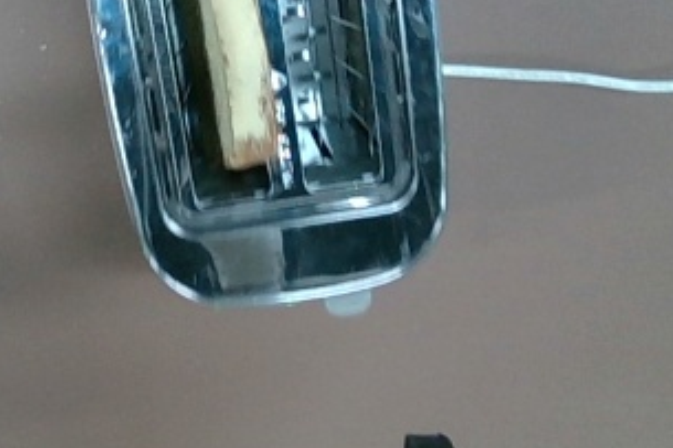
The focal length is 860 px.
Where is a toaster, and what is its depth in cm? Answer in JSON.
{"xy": [259, 270], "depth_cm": 40.4}
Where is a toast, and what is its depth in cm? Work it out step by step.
Position in the image: (230, 45)
Opposite edges: (204, 51), (262, 41)
Size in pixels = sqrt((262 - 204)^2 + (51 - 41)^2) = 59 px
True size: about 2.6 cm
Distance from the camera = focal length * true size / size in pixels = 860 * 2.6 / 59 = 37.9 cm
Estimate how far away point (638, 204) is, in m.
0.576
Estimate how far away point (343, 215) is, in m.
0.398
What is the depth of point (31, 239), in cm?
58.9
